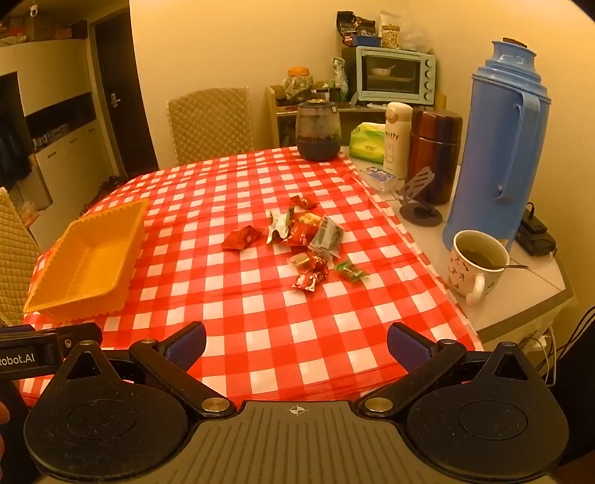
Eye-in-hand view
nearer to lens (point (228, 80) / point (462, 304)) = point (462, 304)
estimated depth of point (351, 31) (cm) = 114
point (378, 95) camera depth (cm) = 118
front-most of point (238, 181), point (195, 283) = point (195, 283)
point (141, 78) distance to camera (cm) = 118
